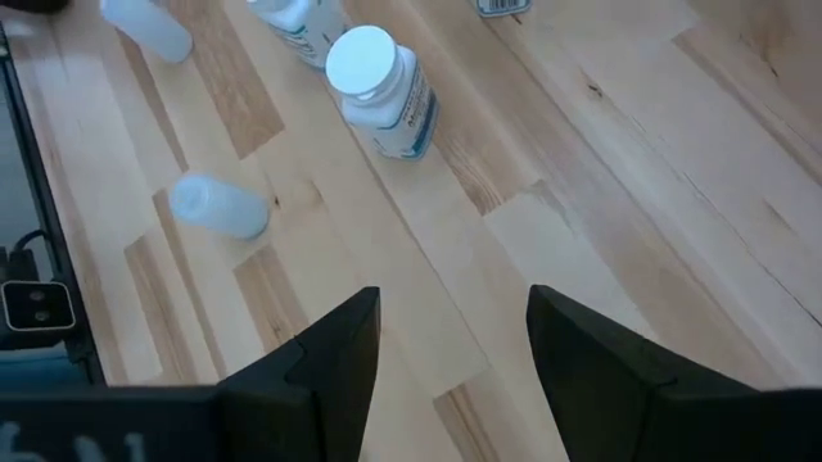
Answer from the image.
Would a hand coming straight in from the left edge of the frame pass the small bottle at (220, 204)'s horizontal position before reaching the big white bottle at (379, 84)'s?
=> Yes
To shift a zoomed-in viewing window from the small bottle at (220, 204) over to the big white bottle at (379, 84), would the window move right or left?
=> Right
